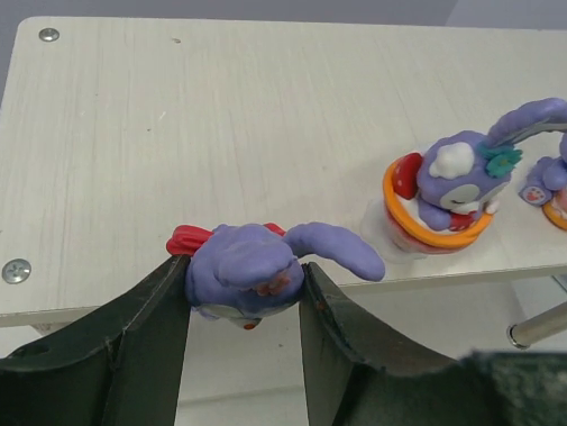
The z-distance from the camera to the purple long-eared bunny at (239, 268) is 4 inches.
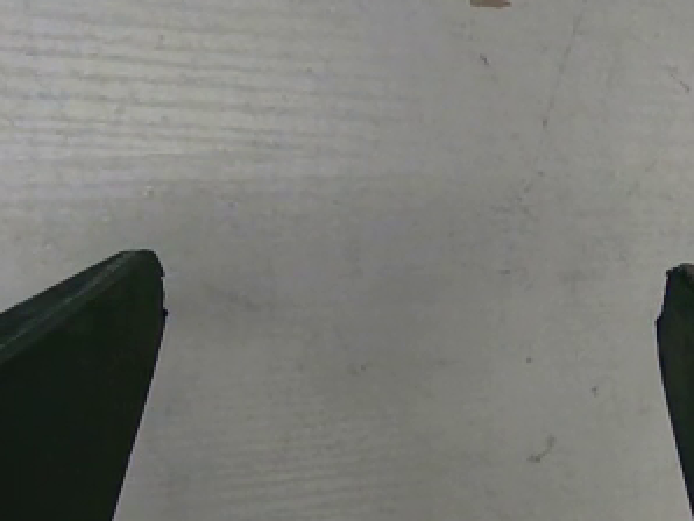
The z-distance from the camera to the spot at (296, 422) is 10 inches.
